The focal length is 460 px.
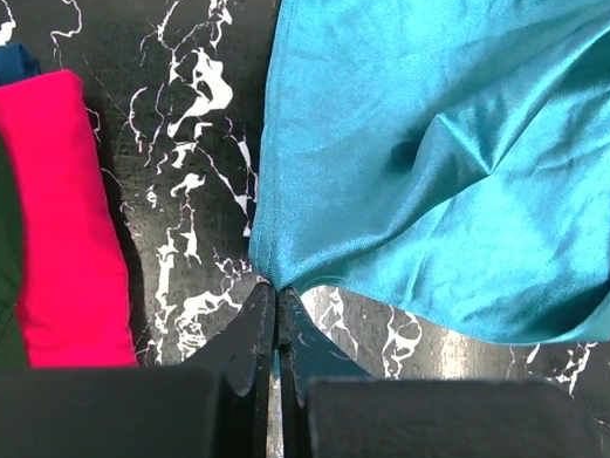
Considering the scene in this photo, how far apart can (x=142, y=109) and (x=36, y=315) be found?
0.135 meters

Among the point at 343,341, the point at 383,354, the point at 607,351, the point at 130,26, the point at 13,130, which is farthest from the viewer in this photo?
the point at 607,351

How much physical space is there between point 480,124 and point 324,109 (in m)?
0.102

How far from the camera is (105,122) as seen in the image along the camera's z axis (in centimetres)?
27.5

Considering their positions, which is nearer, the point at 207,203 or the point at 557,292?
the point at 207,203

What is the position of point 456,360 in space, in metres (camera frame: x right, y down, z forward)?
(0.108, 0.094, 0.330)

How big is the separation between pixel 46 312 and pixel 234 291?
10.9 cm

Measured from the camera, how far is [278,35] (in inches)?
11.05

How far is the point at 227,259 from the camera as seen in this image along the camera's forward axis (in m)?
0.293

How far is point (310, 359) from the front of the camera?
3.37 inches

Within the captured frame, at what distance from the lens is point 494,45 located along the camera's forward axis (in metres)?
0.329

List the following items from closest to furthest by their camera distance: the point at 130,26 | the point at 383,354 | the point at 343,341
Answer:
the point at 343,341
the point at 130,26
the point at 383,354

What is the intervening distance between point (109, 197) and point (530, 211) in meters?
0.289

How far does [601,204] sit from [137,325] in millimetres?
337

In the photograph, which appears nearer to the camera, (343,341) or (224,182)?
(343,341)

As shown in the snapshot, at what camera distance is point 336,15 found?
0.298m

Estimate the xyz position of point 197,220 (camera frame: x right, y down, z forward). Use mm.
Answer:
(-69, -5, 288)

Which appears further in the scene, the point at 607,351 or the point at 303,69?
the point at 607,351

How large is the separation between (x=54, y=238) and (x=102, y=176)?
2.24 inches

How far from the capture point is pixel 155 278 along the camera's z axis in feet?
0.928

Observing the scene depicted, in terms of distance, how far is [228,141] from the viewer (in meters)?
0.291

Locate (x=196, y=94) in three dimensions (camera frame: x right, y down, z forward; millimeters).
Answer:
(-69, -85, 286)

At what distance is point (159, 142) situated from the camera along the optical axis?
0.282 meters
